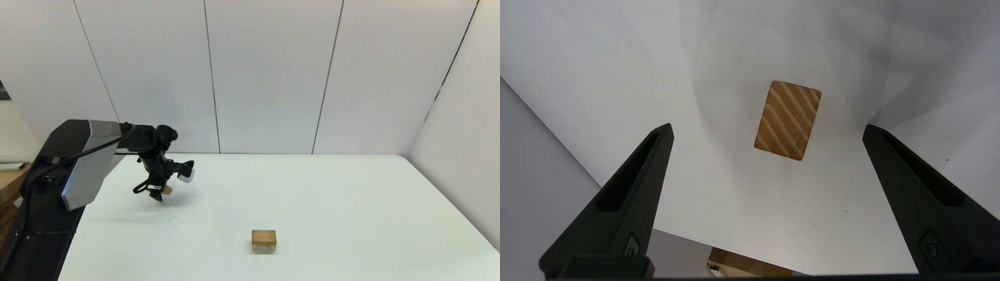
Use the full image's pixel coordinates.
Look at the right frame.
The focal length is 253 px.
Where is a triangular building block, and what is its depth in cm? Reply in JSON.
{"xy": [788, 119], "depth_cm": 12.4}
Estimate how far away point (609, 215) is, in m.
0.07
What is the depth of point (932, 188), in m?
0.08
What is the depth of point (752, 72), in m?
0.13
